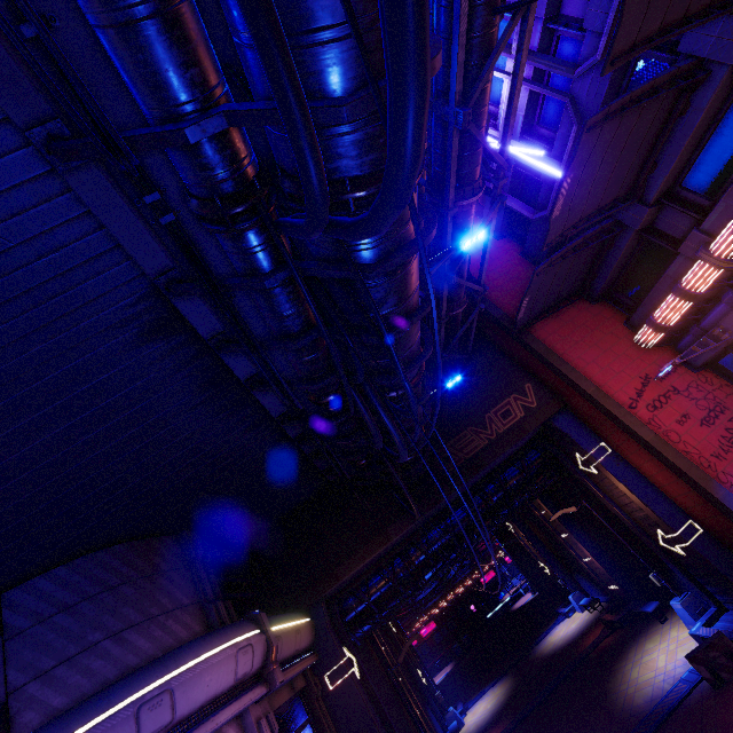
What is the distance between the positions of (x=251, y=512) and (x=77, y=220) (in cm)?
1152

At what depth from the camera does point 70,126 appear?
12.1 feet

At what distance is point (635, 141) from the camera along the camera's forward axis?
10922mm

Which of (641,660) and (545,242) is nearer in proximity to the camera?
(545,242)

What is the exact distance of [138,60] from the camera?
3.05m

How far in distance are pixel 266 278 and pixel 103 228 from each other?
2147 mm

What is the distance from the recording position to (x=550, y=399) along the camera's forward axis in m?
16.9

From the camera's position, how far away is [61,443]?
21.9 ft

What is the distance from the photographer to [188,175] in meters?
3.95

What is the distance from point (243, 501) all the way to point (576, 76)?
18.0 m

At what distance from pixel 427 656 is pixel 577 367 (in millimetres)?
55256

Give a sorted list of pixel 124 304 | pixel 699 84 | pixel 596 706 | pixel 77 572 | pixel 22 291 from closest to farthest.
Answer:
pixel 22 291 < pixel 124 304 < pixel 77 572 < pixel 699 84 < pixel 596 706

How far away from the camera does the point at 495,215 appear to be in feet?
38.9

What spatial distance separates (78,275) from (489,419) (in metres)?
15.7

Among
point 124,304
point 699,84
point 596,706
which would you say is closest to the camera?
point 124,304

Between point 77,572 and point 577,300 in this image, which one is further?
point 577,300

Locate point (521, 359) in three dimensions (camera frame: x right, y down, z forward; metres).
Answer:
(7.48, -0.36, 17.67)

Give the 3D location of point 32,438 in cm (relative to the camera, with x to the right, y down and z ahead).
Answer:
(-571, 122, 627)

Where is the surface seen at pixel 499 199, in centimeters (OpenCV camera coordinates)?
(405, -506, 1112)

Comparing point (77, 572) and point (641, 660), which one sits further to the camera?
point (641, 660)

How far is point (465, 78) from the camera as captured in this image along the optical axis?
26.7 feet

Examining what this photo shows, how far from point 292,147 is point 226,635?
10.4m

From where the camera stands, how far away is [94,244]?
4840 millimetres
